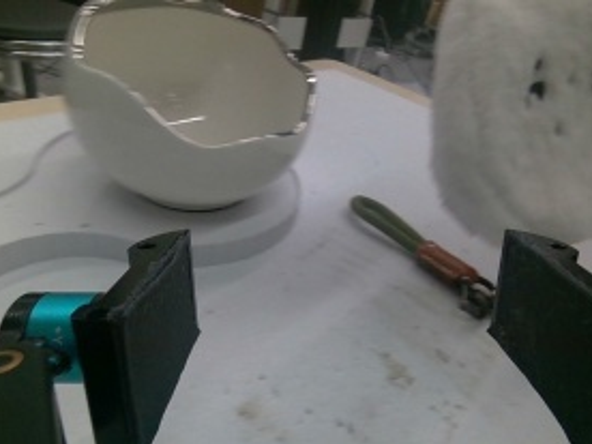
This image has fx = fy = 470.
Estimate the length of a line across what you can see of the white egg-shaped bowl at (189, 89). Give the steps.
Physical size ~ 12.9 cm
Edges: (67, 105), (314, 105)
Apparent size = 314 - 67 = 247 px
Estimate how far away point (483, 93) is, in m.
0.215
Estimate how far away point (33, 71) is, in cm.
106.9
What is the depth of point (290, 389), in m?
0.207
